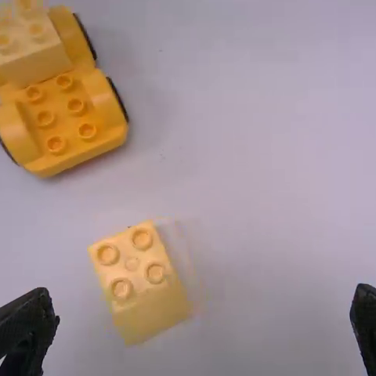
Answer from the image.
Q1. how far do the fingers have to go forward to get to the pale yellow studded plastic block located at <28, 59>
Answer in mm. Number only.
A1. 87

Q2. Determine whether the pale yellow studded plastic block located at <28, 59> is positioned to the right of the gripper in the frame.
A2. no

